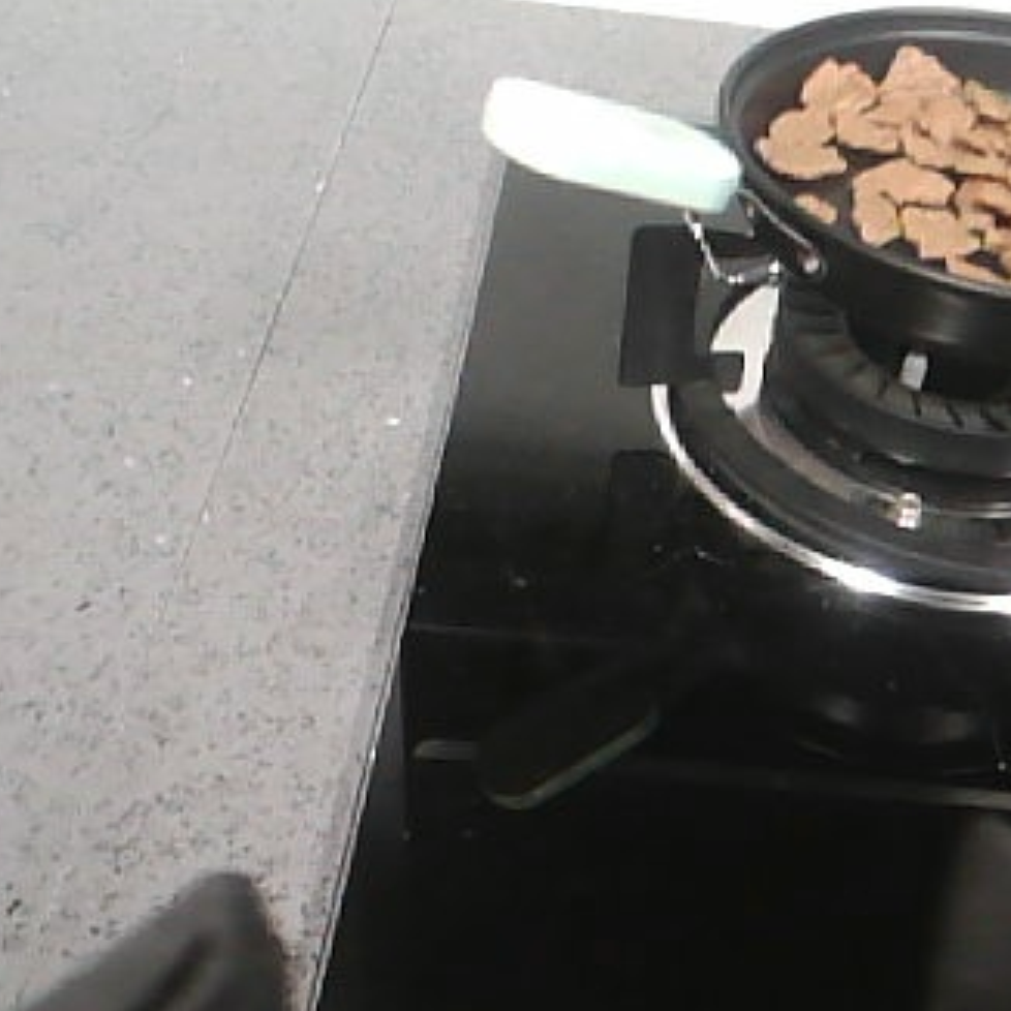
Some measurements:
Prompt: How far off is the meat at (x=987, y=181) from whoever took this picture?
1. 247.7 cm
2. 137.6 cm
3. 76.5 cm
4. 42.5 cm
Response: 4

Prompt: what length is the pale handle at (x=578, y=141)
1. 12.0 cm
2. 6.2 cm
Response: 2

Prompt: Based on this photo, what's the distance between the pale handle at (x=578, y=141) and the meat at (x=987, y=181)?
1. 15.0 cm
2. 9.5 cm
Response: 1

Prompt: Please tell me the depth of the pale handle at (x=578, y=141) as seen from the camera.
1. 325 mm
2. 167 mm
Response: 1

